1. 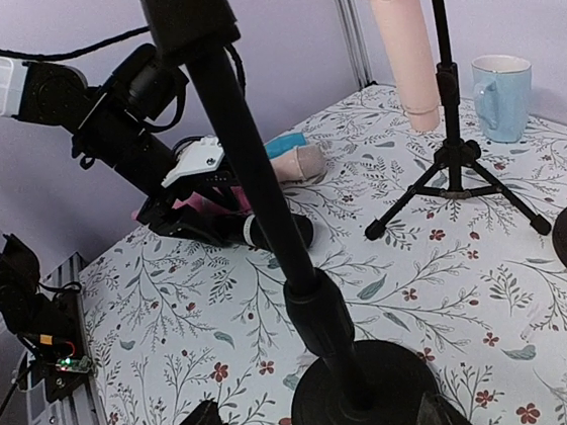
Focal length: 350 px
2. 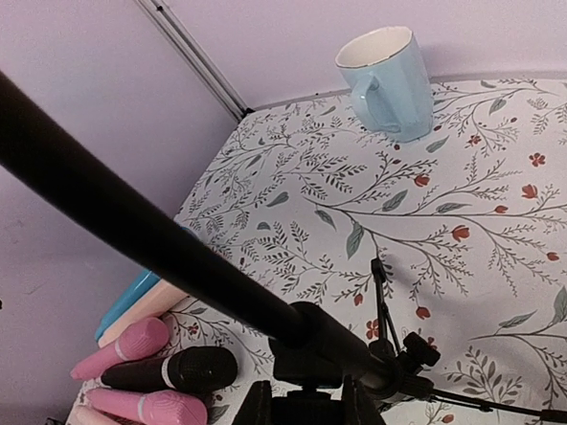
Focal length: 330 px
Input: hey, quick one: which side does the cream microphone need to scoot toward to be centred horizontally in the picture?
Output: right
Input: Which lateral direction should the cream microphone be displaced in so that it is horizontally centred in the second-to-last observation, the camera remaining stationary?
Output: left
